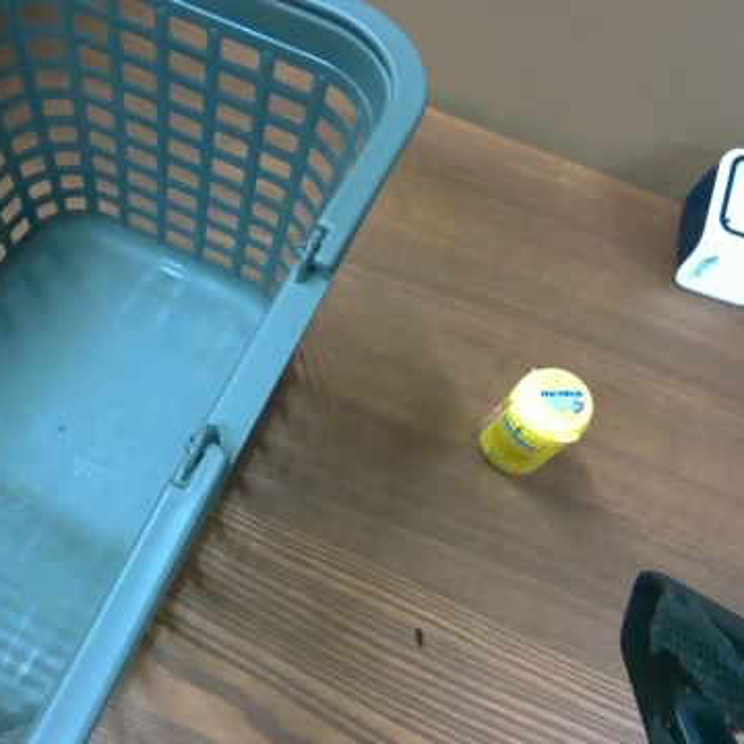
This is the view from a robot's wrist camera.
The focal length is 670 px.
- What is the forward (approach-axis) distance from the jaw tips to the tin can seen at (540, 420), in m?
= 0.34
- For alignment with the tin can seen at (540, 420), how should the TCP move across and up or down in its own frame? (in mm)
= right 178, down 168
